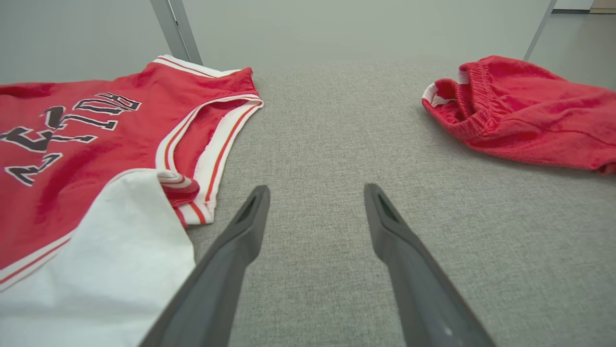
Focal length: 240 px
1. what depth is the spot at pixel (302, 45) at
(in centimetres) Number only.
65.0
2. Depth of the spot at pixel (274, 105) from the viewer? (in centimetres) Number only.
27.2
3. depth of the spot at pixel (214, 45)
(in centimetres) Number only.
63.7
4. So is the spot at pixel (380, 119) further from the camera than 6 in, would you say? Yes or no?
Yes
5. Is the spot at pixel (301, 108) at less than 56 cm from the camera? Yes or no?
Yes
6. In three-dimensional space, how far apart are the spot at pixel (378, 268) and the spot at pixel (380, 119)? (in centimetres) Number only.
15.6
